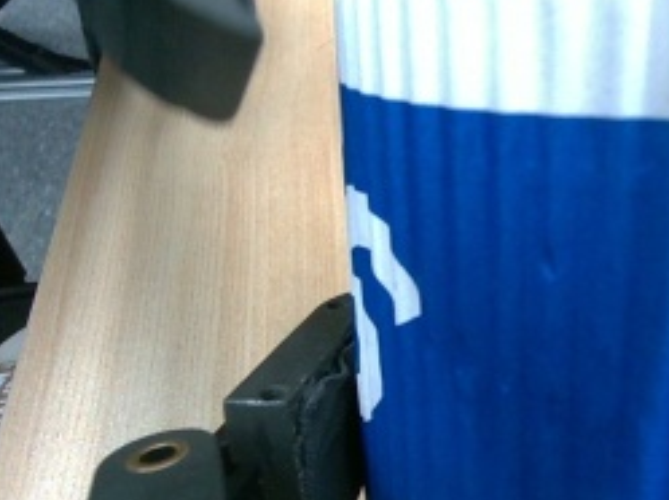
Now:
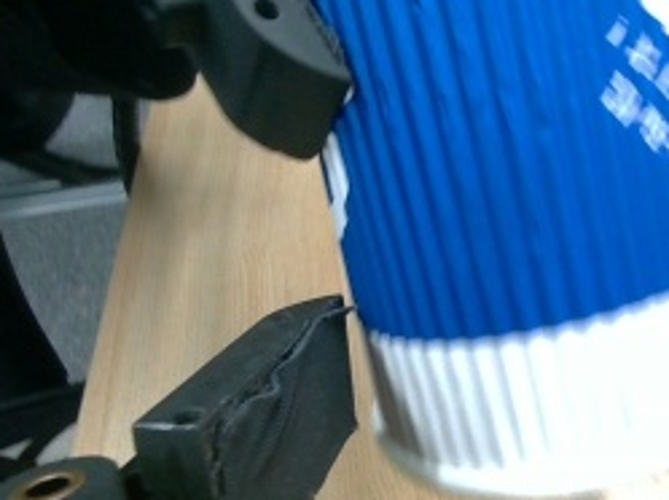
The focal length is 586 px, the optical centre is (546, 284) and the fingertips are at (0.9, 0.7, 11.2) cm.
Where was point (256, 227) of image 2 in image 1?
[240, 127]
